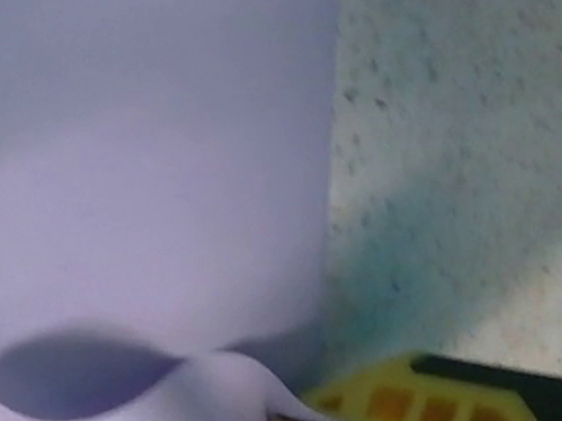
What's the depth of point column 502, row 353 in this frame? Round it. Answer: Somewhere near 28 cm.
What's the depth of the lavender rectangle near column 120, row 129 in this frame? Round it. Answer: Somewhere near 15 cm.
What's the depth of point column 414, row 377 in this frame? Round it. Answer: Somewhere near 19 cm.
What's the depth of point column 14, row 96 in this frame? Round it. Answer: Somewhere near 13 cm.
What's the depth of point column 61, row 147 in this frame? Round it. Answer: Somewhere near 14 cm.
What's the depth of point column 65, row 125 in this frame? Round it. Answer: Somewhere near 14 cm.
